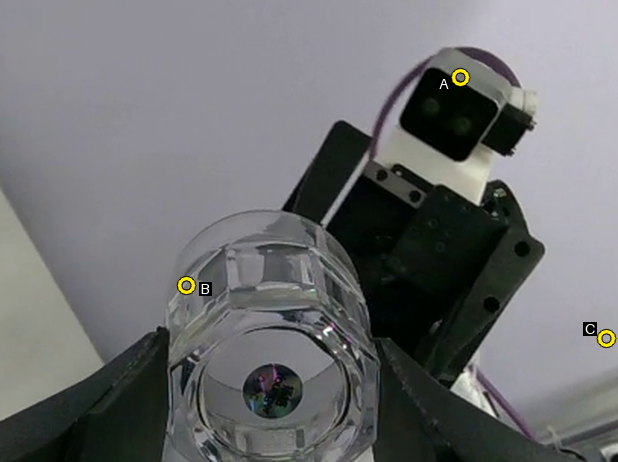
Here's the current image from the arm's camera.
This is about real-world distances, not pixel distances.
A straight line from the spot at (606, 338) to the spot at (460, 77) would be 75 cm long.
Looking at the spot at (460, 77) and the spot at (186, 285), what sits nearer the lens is the spot at (186, 285).
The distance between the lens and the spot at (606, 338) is 89 cm.
